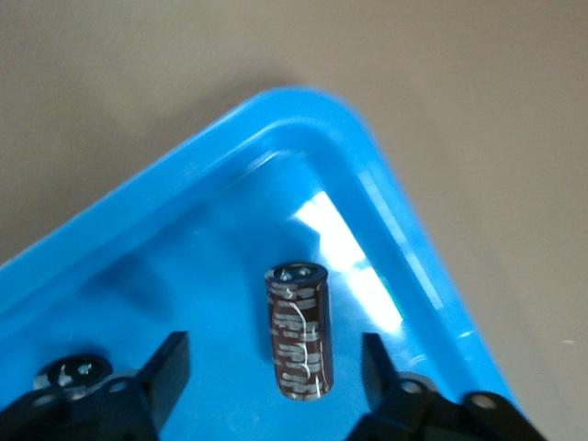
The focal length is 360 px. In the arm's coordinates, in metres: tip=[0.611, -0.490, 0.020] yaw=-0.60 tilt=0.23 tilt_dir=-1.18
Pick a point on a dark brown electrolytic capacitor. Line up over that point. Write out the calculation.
Dark brown electrolytic capacitor: pixel (299, 331)
Where the gripper would land: (274, 359)
Offset right in the image: about 0.010 m
Offset up in the image: about 0.019 m
Image right, in the arm's axes = (cos(yaw), sin(yaw)) = (cos(-0.60), sin(-0.60)) = (0.825, -0.565)
Image up, in the arm's axes = (-sin(yaw), cos(yaw)) = (0.565, 0.825)
Move = offset right * image right + offset up * image up = 0.010 * (0.825, -0.565) + 0.019 * (0.565, 0.825) = (0.019, 0.010) m
Goal = tip + move = (0.611, -0.490) + (0.019, 0.010) = (0.630, -0.480) m
Distance to move = sqrt(0.019^2 + 0.010^2) = 0.021 m
Lined up already (within 0.02 m)? 0.021 >= 0.02, so no
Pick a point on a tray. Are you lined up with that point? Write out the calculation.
Tray: pixel (184, 231)
Where the gripper would land: (274, 359)
Offset right in the image: about -0.037 m
Offset up in the image: about 0.059 m
Image right, in the arm's axes = (cos(yaw), sin(yaw)) = (cos(-0.60), sin(-0.60)) = (0.825, -0.565)
Image up, in the arm's axes = (-sin(yaw), cos(yaw)) = (0.565, 0.825)
Move = offset right * image right + offset up * image up = -0.037 * (0.825, -0.565) + 0.059 * (0.565, 0.825) = (0.003, 0.070) m
Goal = tip + move = (0.611, -0.490) + (0.003, 0.070) = (0.614, -0.420) m
Distance to move = sqrt(0.003^2 + 0.070^2) = 0.070 m
Lined up (within 0.02 m)? 0.070 >= 0.02, so no
